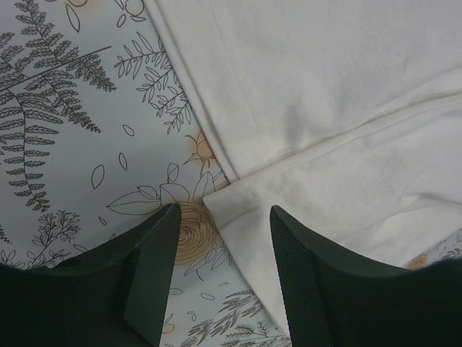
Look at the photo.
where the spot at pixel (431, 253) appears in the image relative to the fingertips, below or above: below
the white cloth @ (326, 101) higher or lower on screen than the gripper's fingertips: higher
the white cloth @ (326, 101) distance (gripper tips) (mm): 82
